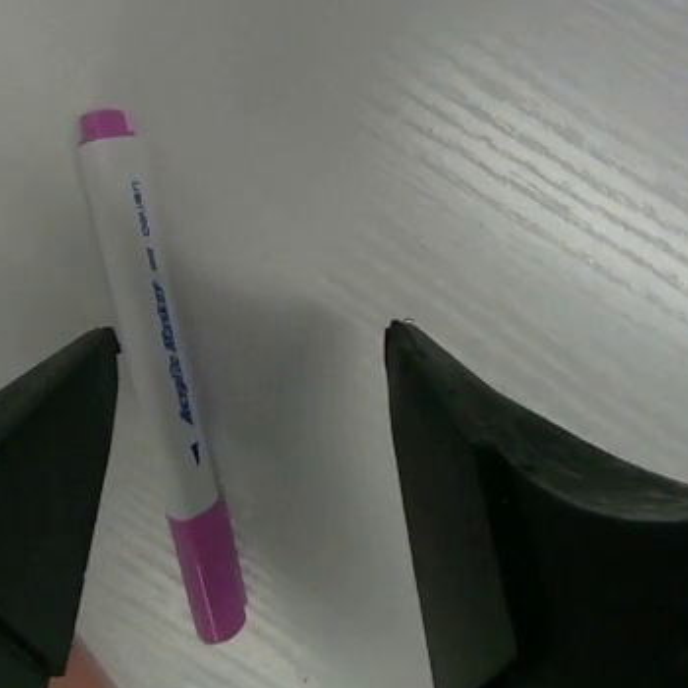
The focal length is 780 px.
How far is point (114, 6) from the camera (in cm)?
18.0
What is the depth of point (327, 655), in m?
0.19
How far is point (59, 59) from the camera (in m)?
0.18
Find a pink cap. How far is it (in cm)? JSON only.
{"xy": [203, 539], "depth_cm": 18.1}
